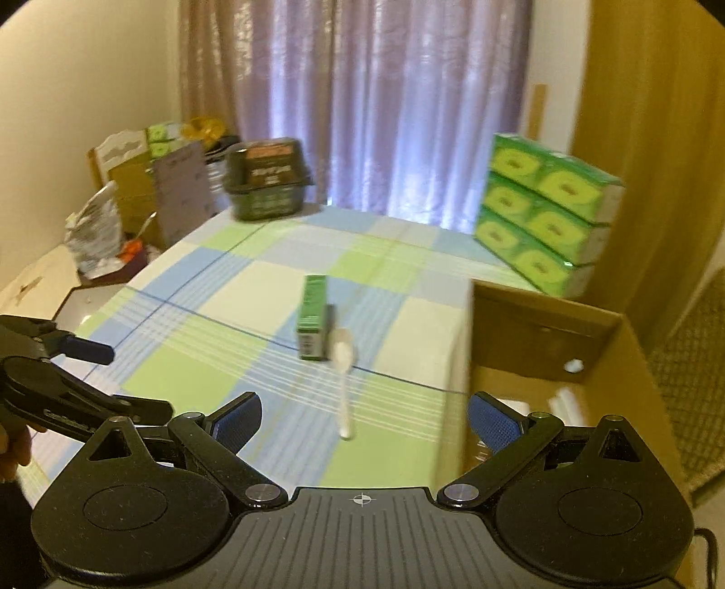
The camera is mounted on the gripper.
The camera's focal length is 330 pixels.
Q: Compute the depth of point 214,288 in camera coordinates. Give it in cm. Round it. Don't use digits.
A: fifty-three centimetres
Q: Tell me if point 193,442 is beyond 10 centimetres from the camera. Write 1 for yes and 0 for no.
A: 0
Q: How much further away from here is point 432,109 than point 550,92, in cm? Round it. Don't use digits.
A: fifty-nine centimetres
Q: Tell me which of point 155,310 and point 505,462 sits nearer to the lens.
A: point 505,462
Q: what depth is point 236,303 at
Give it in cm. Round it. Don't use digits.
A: fifty-one centimetres
